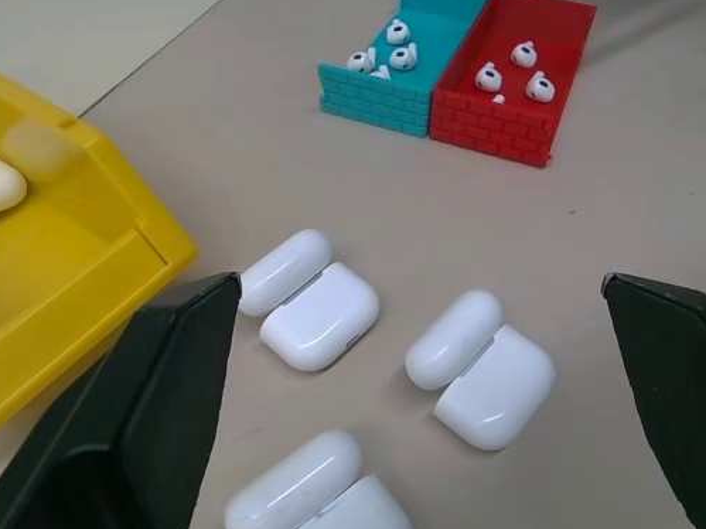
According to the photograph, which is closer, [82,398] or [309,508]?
[82,398]

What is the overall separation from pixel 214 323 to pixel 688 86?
0.36m

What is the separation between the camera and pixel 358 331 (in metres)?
0.23

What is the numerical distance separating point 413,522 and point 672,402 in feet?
0.43

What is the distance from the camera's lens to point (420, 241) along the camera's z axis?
0.27 meters

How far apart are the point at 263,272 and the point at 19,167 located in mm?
139

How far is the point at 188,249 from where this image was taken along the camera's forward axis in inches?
8.95

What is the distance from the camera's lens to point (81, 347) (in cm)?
20.2

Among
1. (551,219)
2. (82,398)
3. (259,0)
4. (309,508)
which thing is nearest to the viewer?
(82,398)

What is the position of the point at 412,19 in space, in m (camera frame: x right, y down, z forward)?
(0.043, -0.177, 0.399)

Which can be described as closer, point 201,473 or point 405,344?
point 201,473

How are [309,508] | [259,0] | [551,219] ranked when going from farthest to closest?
[259,0] → [551,219] → [309,508]

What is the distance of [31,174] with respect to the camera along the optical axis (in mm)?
264

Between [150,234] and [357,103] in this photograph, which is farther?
[357,103]

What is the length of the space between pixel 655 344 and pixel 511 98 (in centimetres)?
28.0

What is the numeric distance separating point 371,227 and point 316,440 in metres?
0.12

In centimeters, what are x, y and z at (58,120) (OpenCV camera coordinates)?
(-11.0, -5.4, 21.1)

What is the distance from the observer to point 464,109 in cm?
29.3

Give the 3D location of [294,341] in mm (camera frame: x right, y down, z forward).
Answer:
(-22, 30, 219)

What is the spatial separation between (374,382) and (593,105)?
0.732ft

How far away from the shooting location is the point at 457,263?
259 mm

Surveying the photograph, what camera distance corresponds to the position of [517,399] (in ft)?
0.64

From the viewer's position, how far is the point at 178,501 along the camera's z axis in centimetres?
7.2
